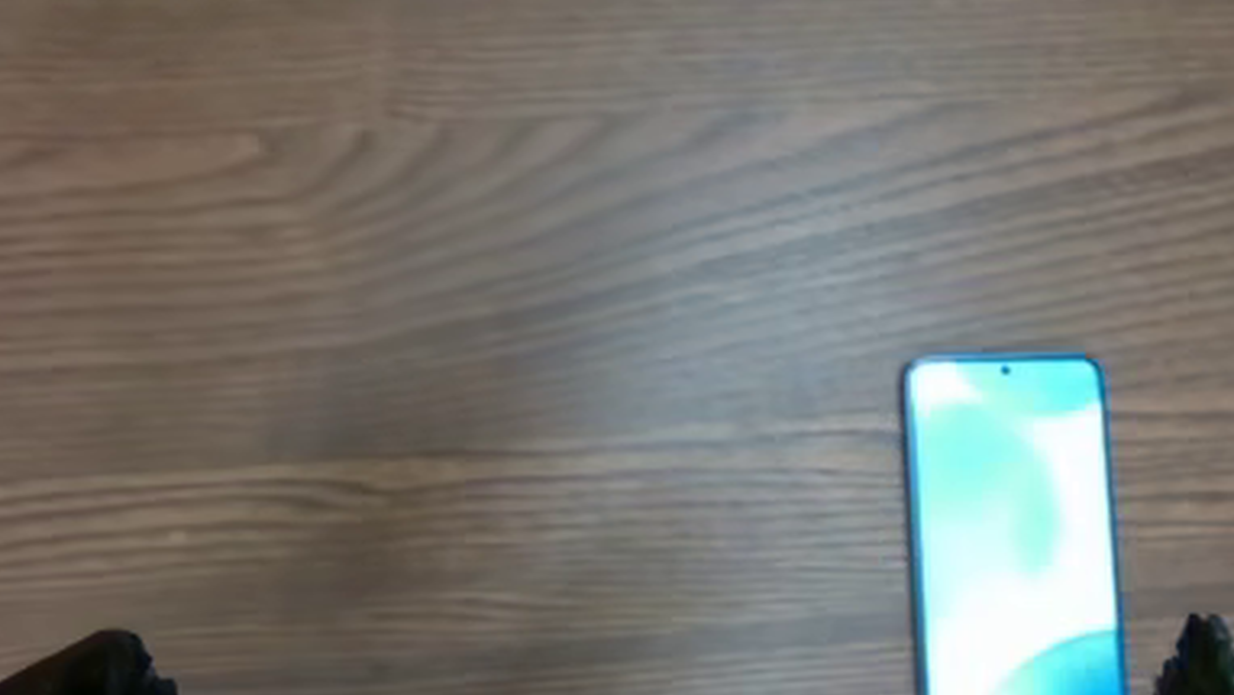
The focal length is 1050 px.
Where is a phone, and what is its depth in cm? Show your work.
Pixel: (1012, 512)
Opposite edges: (915, 579), (1115, 569)
Span in the image = sqrt((1115 - 915)^2 + (579 - 569)^2) = 200 px
True span: about 7.5 cm
Depth = focal length * true span / span in the image = 1050 * 7.5 / 200 = 39.4 cm
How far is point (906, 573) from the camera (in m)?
0.387
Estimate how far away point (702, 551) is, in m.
0.383
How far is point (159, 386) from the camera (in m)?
0.378
